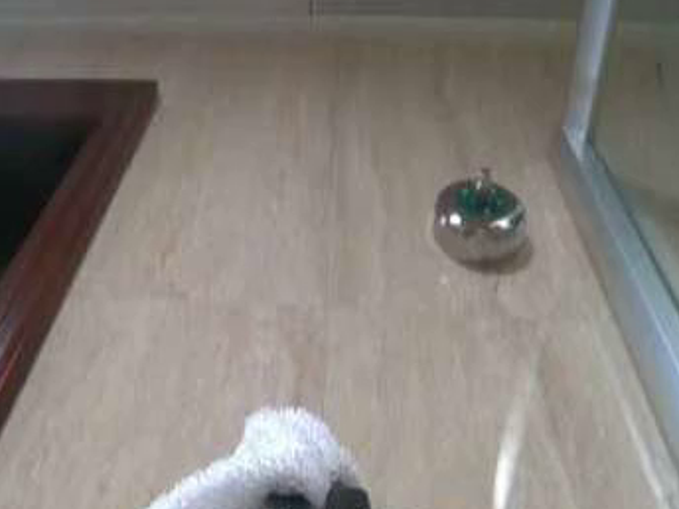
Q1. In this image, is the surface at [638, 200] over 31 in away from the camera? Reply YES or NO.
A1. NO

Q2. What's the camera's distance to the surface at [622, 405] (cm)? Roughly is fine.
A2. About 49 cm from the camera.

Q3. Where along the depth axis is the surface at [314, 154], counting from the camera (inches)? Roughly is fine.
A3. About 29 in.

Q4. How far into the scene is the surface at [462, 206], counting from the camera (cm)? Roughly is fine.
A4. Looks like 62 cm.

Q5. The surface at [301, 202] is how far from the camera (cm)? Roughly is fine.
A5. That's 67 cm.

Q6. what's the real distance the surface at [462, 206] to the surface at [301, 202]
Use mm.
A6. Estimated: 166 mm.

